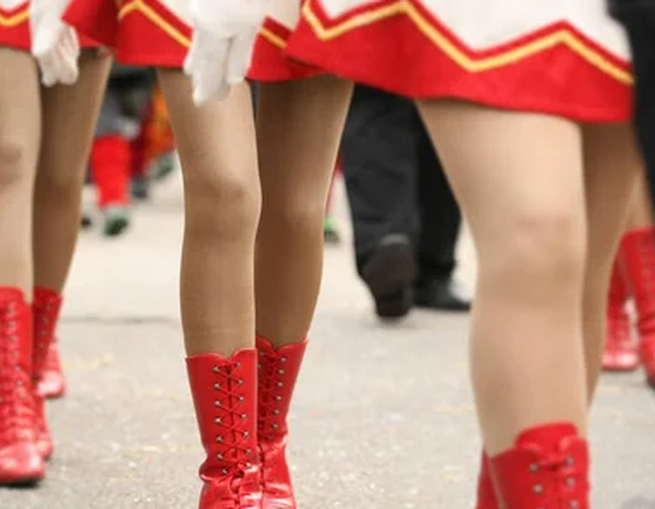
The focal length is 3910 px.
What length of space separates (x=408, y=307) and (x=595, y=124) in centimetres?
648

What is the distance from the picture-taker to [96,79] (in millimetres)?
7392

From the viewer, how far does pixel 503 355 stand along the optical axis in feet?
13.5

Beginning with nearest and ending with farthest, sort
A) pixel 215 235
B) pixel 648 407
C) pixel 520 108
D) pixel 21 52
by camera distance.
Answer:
pixel 520 108
pixel 215 235
pixel 21 52
pixel 648 407

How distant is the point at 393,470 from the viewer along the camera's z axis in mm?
7013

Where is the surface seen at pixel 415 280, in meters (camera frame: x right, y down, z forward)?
(0.26, 0.08, 11.67)

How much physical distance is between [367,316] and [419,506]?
5.02 meters

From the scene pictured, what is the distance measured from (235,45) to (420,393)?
4.31 metres

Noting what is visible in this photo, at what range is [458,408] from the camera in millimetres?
8428

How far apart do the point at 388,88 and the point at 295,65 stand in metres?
1.36

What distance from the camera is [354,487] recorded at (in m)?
6.61

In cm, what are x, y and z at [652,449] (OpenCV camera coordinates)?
(64, 38, 769)

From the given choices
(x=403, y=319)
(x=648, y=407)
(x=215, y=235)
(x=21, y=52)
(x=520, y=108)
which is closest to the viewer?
(x=520, y=108)

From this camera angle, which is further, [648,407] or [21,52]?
[648,407]

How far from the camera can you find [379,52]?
4.27 meters

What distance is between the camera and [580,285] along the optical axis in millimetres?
4148

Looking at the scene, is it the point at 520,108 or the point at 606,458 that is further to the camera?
the point at 606,458

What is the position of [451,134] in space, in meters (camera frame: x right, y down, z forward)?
(0.13, -0.13, 4.15)

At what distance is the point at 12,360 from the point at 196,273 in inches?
56.0

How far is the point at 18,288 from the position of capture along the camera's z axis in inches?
280

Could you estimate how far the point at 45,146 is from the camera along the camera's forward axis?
7528 mm

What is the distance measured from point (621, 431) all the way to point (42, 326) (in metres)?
1.21

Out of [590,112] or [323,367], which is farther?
[323,367]
